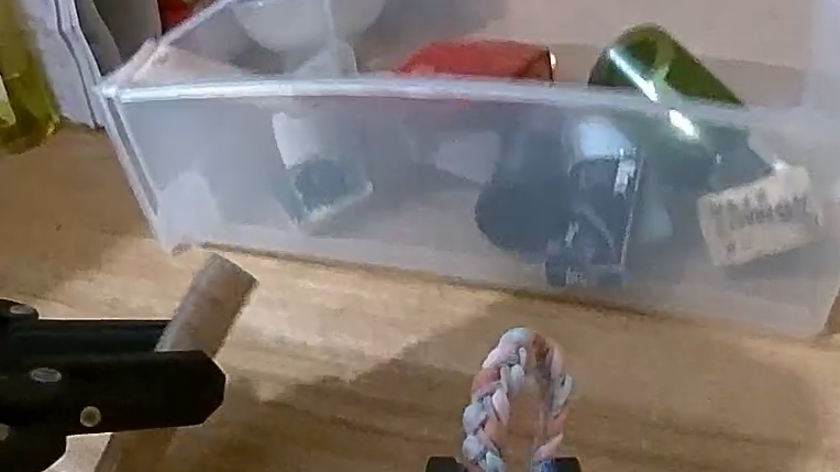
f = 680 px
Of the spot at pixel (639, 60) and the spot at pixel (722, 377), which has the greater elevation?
The spot at pixel (639, 60)
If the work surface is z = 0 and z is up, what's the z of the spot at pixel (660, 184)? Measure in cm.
About 5.0 centimetres
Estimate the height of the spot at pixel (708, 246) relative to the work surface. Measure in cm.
About 3.1 centimetres
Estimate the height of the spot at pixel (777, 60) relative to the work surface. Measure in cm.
About 2.8 centimetres
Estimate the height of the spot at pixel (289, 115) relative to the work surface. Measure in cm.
About 6.4 centimetres
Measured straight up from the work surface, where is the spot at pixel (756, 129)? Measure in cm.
About 7.1 centimetres
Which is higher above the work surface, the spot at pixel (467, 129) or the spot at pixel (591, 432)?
The spot at pixel (467, 129)
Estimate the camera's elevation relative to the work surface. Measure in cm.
About 15.0 centimetres
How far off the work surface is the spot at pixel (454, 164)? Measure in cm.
About 4.9 centimetres
